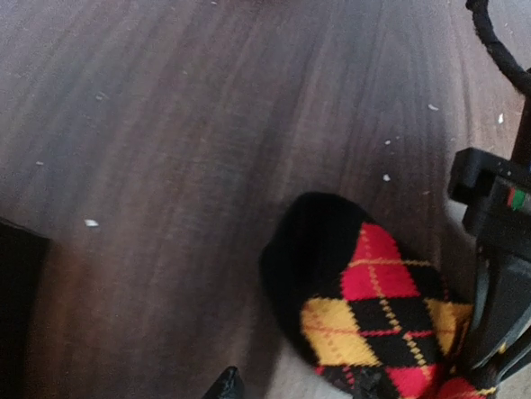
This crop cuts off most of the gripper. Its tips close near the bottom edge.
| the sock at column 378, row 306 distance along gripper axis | 1.6 inches |
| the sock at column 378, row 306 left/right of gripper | right |
